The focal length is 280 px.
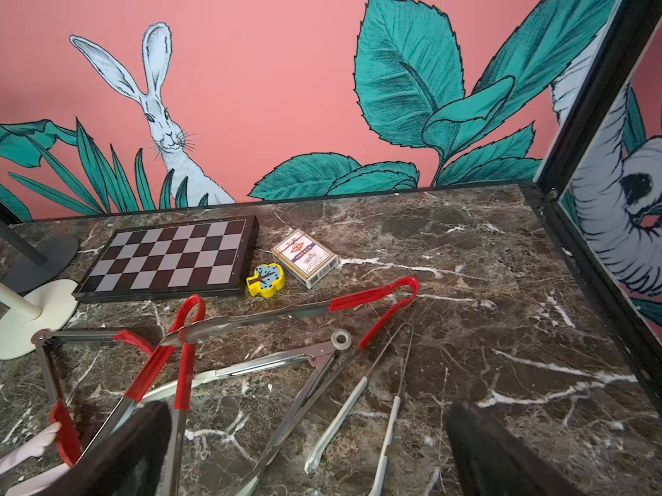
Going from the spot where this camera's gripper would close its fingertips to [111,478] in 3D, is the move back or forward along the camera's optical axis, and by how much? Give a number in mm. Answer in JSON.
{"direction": "back", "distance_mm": 32}

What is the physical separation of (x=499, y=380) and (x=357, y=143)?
0.384 m

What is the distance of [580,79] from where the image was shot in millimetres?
431

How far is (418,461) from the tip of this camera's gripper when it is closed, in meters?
0.228

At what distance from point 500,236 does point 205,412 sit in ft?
1.462

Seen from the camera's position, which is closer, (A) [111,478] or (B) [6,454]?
(A) [111,478]

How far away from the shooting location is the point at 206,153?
1.723 ft

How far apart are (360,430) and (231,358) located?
0.560 feet

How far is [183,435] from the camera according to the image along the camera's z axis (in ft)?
0.906

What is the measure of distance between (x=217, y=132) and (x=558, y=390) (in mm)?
578

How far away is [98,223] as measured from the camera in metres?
0.567

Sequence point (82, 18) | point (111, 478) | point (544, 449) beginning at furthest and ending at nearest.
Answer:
1. point (82, 18)
2. point (544, 449)
3. point (111, 478)

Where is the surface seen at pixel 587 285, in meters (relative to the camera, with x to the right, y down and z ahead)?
(0.306, 0.043, 0.368)

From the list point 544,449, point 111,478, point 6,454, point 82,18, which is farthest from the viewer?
point 82,18

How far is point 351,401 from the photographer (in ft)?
0.918

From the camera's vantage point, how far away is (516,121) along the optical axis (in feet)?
1.551

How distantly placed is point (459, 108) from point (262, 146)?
1.090 feet

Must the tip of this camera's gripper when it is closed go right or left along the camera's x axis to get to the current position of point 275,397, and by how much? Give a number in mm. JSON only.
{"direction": "left", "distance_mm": 56}

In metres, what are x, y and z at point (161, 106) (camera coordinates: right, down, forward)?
(-0.300, -0.233, 0.467)

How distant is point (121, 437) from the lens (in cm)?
6.8

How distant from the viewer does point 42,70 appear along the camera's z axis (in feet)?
1.405

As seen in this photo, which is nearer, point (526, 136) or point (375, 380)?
point (375, 380)

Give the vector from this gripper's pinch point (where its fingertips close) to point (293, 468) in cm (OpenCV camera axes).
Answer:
(-2.9, 14.6, 16.8)

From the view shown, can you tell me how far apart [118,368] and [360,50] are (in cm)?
53.4

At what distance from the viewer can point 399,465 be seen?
258 mm

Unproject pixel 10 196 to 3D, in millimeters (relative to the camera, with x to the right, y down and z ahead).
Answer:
(-780, -119, 601)

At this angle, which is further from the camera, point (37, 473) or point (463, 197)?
point (463, 197)
